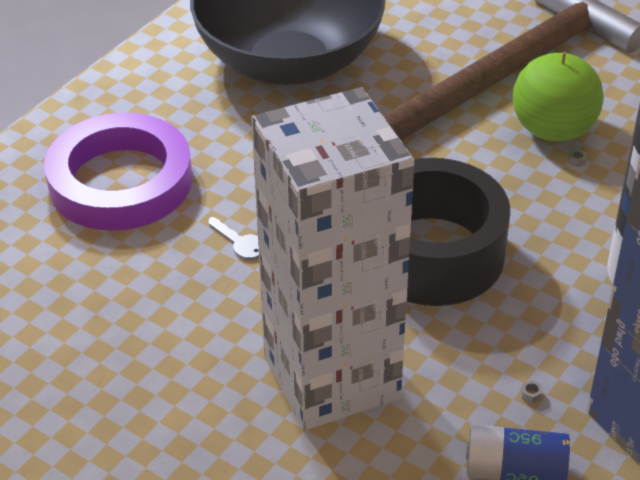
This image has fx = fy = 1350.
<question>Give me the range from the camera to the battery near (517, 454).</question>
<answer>0.827m.</answer>
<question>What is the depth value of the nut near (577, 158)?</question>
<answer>1.062m.</answer>
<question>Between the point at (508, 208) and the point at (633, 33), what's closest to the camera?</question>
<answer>The point at (508, 208).</answer>
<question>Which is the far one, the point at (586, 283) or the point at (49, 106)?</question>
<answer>The point at (49, 106).</answer>
